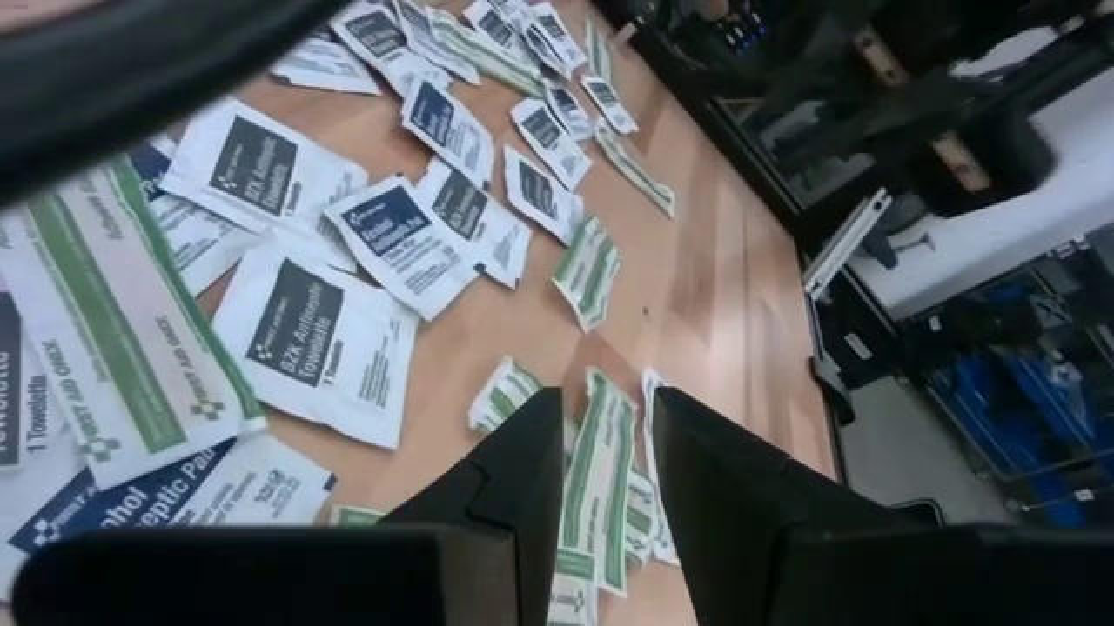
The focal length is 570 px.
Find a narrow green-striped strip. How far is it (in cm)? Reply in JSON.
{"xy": [152, 416], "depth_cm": 12.0}
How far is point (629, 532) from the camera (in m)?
0.211
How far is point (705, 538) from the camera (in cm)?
7.9
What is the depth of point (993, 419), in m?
4.017
